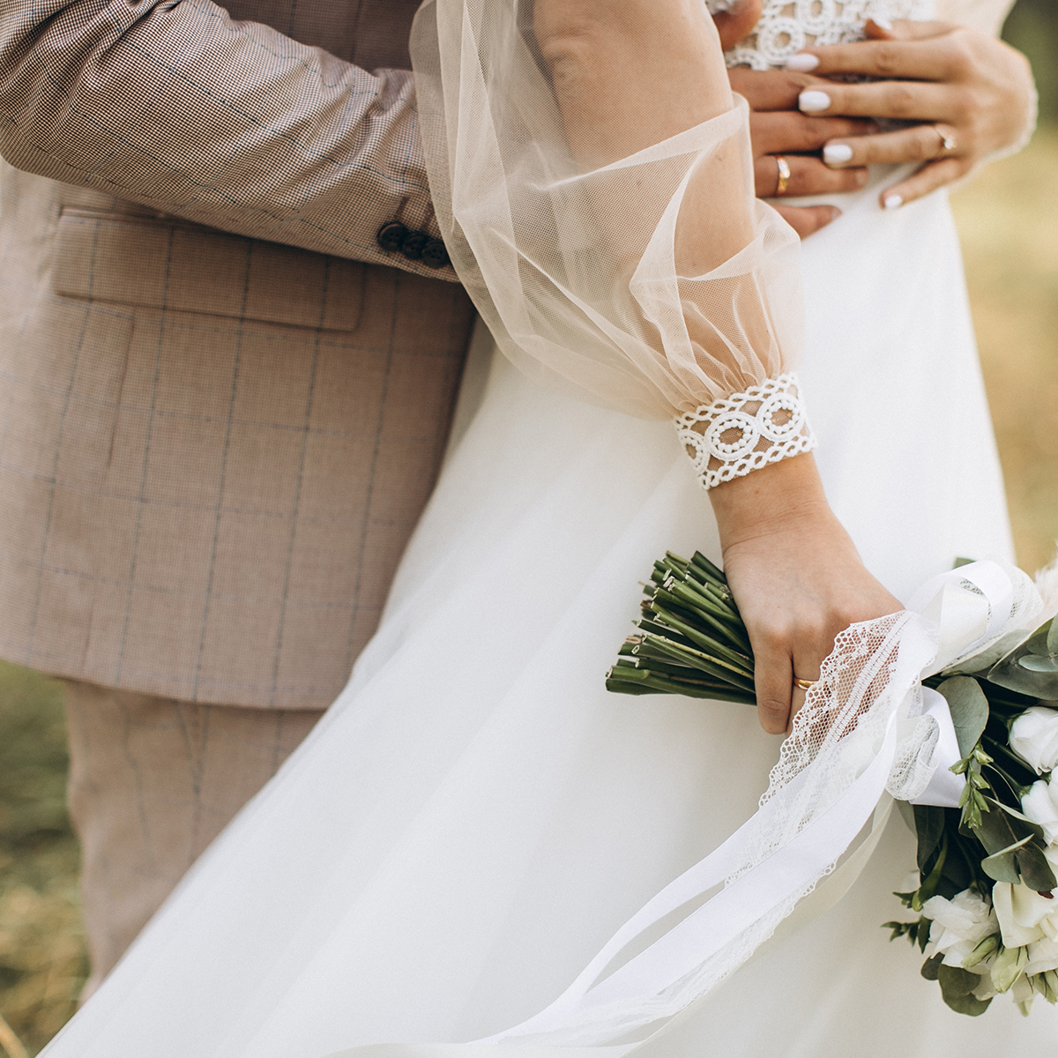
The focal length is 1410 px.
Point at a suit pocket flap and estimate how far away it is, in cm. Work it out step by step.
Location: (204, 271)
Opposite edges: (55, 249), (362, 297)
Span in pixels = sqrt((362 - 55)^2 + (297 - 249)^2) = 311 px
Actual span: about 17.8 cm
Depth = focal length * actual span / span in pixels = 1410 * 17.8 / 311 = 80.7 cm
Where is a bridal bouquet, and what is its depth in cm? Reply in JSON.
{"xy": [1033, 773], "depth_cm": 69.1}
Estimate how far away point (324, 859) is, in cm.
74.6
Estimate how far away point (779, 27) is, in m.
0.772
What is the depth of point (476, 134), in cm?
69.0
